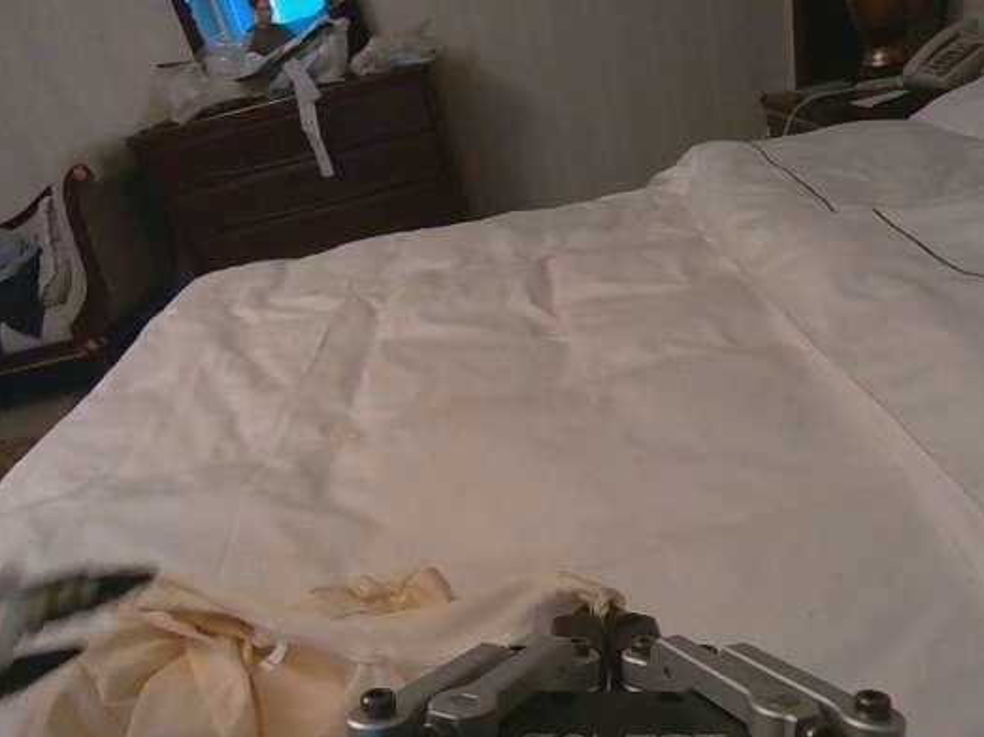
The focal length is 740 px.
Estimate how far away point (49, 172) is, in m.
3.220
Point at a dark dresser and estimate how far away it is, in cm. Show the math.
Position in the image: (246, 196)
Endpoints: (166, 208), (444, 140)
Apparent size = √((444 − 166)² + (208 − 140)²) = 286 px
True size ≈ 113.5 cm
Depth = focal length × true size / apparent size = 740 × 113.5 / 286 = 293.7 cm
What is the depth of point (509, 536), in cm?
65.1
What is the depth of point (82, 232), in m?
2.677
